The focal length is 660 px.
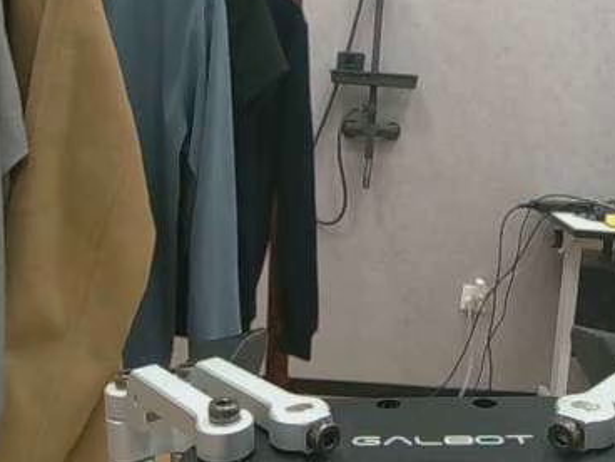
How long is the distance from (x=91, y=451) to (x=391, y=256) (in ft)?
4.85

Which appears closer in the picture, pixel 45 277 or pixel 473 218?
pixel 45 277

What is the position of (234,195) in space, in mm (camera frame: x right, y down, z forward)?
(-109, -57, 1032)

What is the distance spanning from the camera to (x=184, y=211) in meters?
1.04

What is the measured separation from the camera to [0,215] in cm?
74.6

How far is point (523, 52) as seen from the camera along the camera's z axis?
2045 millimetres

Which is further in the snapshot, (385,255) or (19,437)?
(385,255)

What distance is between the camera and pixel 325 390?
2215mm

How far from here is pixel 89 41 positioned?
777 millimetres

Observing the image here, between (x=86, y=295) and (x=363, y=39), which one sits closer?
(x=86, y=295)

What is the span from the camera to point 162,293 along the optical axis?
42.40 inches

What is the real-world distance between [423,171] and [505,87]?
0.38 m

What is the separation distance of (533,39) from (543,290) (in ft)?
2.73

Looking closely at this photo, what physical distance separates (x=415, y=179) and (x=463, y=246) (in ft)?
0.92

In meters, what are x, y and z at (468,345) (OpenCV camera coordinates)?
(0.555, 0.391, 2.230)

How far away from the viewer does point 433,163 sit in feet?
7.04

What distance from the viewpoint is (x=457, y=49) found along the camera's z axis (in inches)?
81.45

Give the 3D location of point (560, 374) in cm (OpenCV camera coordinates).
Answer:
(77.5, 43.8, 196.0)

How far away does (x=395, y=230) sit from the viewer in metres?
2.20

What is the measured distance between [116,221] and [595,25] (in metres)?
1.79

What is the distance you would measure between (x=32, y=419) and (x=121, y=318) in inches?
5.42
